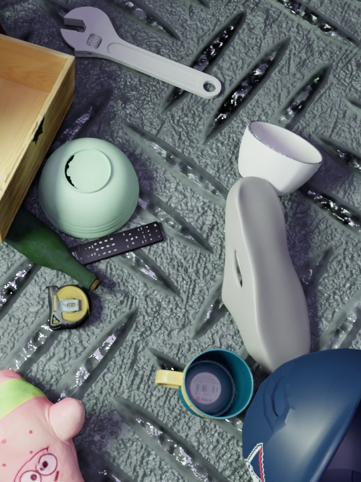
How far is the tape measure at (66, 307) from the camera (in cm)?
84.0
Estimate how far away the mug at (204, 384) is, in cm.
77.4
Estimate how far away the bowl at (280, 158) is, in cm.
86.4
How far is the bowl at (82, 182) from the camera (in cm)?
87.2
